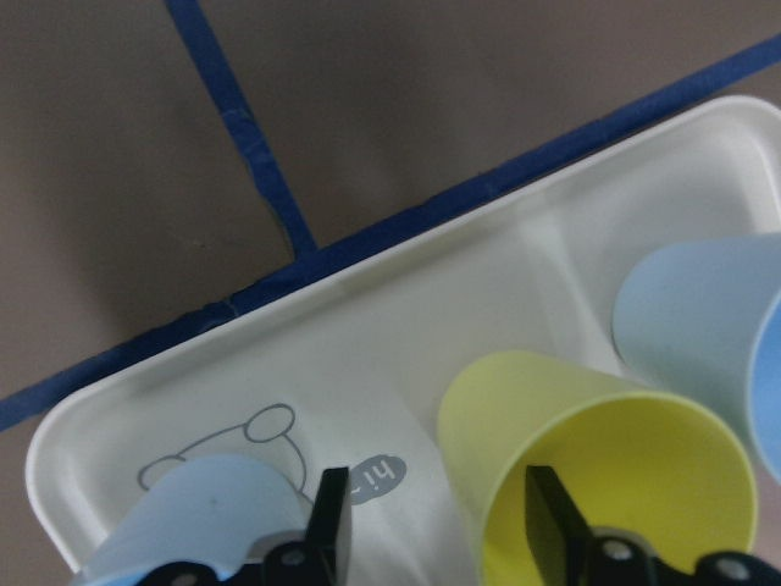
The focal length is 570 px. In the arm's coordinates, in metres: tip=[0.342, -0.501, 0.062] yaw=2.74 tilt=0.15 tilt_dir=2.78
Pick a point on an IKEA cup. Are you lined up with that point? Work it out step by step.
IKEA cup: pixel (649, 464)
Going straight down, the gripper lands at: (405, 430)
Gap right in the picture ≈ 0.068 m
Gap up in the picture ≈ 0.003 m
Picture right, in the arm's axes = (cos(yaw), sin(yaw)) = (cos(2.74), sin(2.74)) = (-0.920, 0.391)
Picture up, in the arm's axes = (-sin(yaw), cos(yaw)) = (-0.391, -0.920)
Move = gap right × picture right + gap up × picture up = 0.068 × (-0.920, 0.391) + 0.003 × (-0.391, -0.920) = (-0.064, 0.024) m
Target = tip + move = (0.342, -0.501) + (-0.064, 0.024) = (0.278, -0.477) m
Length of the move = √((-0.064)² + 0.024²) = 0.068 m
Lined up (within 0.02 m)? 0.068 ≥ 0.02, so no
